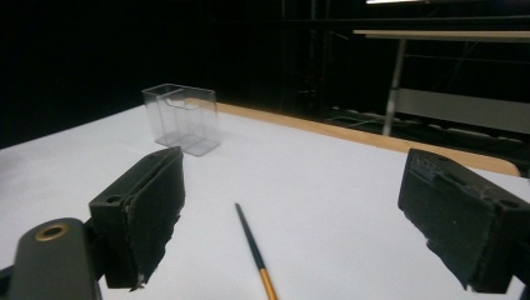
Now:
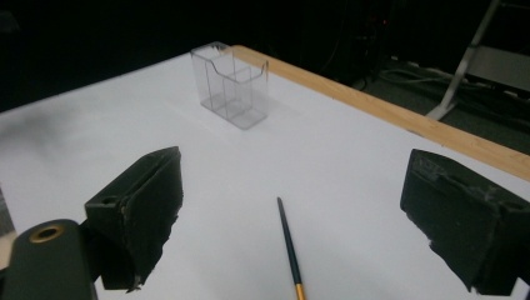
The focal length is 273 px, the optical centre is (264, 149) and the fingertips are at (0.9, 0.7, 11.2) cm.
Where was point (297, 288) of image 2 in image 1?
[262, 273]
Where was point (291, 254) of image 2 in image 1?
[254, 249]
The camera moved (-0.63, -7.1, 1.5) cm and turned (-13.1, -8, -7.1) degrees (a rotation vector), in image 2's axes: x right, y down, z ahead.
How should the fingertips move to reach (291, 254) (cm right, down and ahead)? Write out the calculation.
Match in image 1: (254, 249)
Lens distortion: small
With the camera's turn undone = (254, 249) rotated by (13.1, 8, 7.1) degrees = (284, 183)
Disparity in y = 183 - 254 = -71 px
Pixels from centre = 183 - 149 = 34 px
Depth = (focal length × move down - pixels from centre × move ahead) / disparity = (273 × (-7.1) - 34 × 1.5) / (-71) = (-1938.3 - 51) / (-71) = -1989.3 / (-71) = 28.0 cm
Right of the camera = (x - centre x) × depth / focal length = (291 - 264) × 28.0 / 273 = 2.8 cm
Down from the camera = (y - centre y) × depth / focal length = (254 - 149) × 28.0 / 273 = 10.8 cm
From the fingertips = (right, down, depth) - fingertips = (2.8, 10.8, 28.0) - (0.9, 0.7, 11.2) = (1.9, 10.1, 16.8) cm
Would the fingertips close on that exact spot? no
